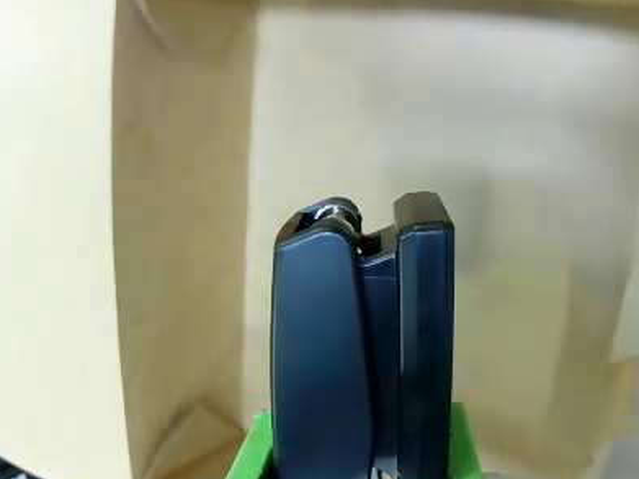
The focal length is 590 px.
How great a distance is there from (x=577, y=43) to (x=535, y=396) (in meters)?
0.143

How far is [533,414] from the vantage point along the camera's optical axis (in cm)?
23.5

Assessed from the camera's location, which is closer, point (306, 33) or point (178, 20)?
point (178, 20)

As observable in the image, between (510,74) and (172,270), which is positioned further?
(172,270)

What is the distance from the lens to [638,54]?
0.627ft

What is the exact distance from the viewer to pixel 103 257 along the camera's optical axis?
22.4 centimetres

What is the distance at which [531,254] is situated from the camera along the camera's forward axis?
22.6 cm

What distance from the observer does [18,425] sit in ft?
0.889

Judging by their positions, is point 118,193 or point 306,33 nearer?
point 118,193

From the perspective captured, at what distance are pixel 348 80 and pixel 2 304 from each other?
0.191 m

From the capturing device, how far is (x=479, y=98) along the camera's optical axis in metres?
0.225

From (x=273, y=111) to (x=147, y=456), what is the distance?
0.557ft

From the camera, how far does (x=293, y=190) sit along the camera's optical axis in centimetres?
27.5

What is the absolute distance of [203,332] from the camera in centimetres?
27.9

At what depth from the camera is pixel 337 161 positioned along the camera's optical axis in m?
0.261

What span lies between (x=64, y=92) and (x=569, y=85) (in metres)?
0.192

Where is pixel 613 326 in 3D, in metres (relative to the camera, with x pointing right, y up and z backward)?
(0.115, -0.032, -0.213)

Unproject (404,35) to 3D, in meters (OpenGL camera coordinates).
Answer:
(0.034, 0.084, -0.235)

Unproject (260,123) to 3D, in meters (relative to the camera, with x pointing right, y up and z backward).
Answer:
(-0.027, 0.055, -0.277)

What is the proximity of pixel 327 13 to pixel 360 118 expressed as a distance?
0.161 ft

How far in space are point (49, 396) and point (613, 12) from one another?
29.0 cm
